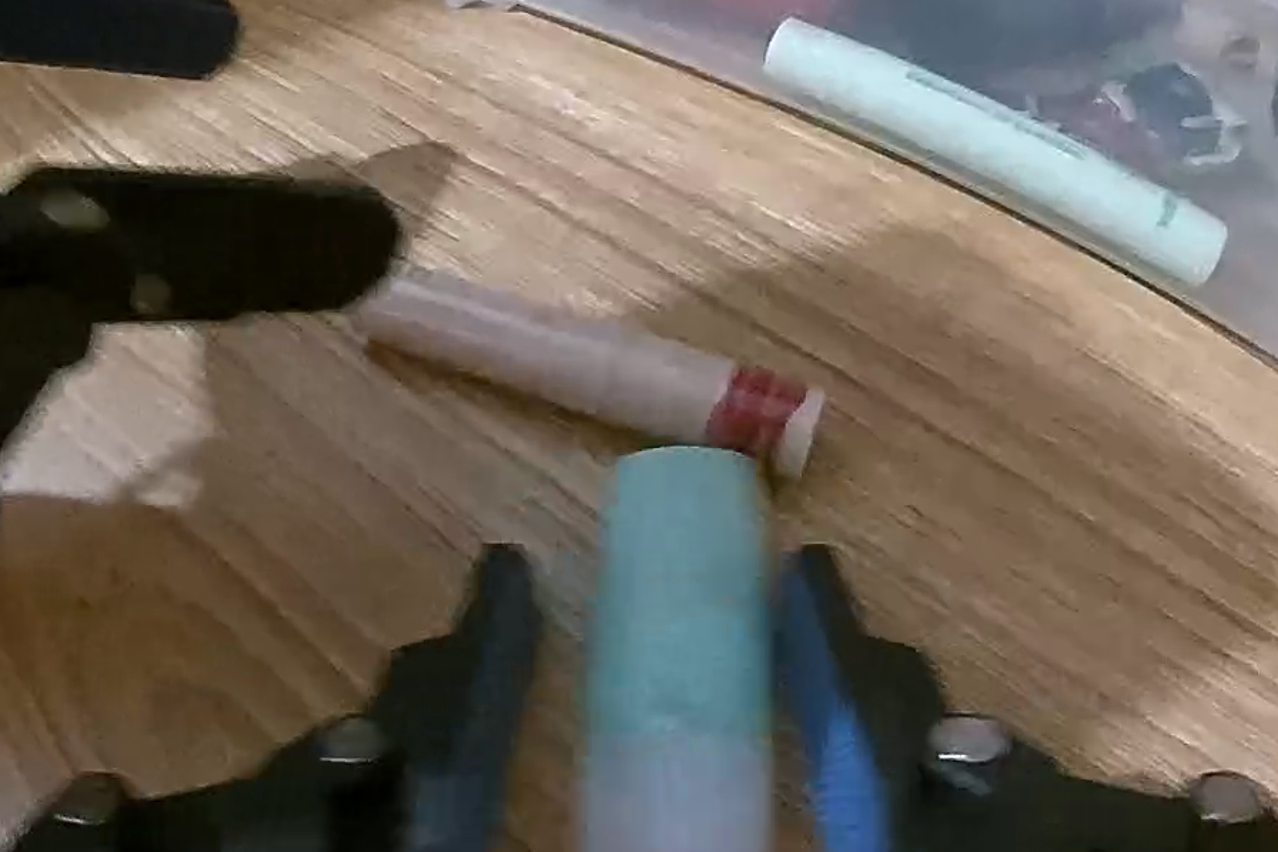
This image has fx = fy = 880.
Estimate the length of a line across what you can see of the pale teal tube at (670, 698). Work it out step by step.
Physical size ≈ 2.4 cm
Opposite edges: (586, 697), (769, 700)
Size in the image = √((769 − 586)² + (700 − 697)²) = 183 px
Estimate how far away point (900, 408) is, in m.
0.147
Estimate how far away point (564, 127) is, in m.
0.192
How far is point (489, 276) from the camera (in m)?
0.166
